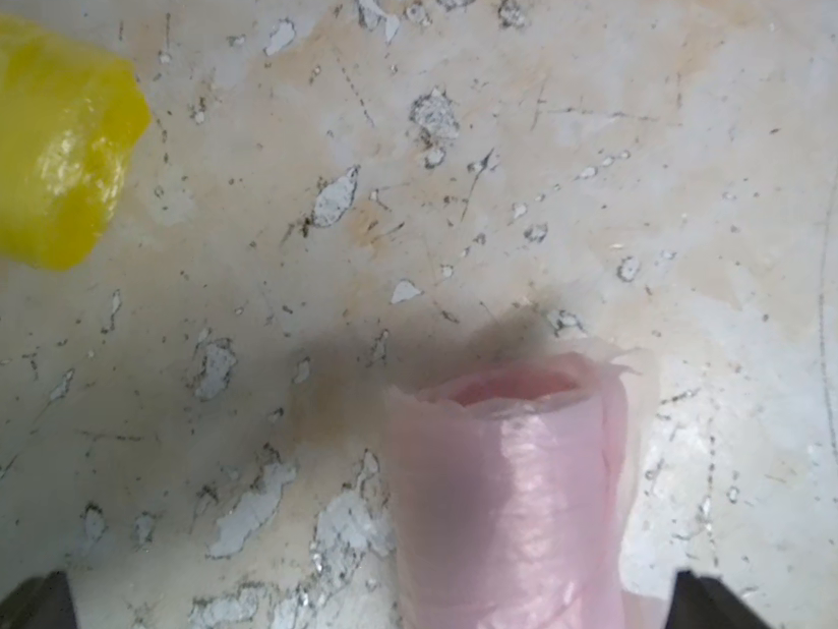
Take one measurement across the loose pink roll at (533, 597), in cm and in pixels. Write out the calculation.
Physical span ≈ 4.7 cm
Opposite edges: (400, 611), (622, 588)
Span in pixels = √((622 - 400)² + (611 - 588)²) = 223 px
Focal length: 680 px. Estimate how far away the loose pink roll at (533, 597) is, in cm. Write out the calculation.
Depth = focal length × physical span / span in pixels = 680 × 4.7 / 223 = 14.3 cm
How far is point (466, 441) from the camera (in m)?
0.14
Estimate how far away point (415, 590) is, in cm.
14.5
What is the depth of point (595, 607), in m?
0.14
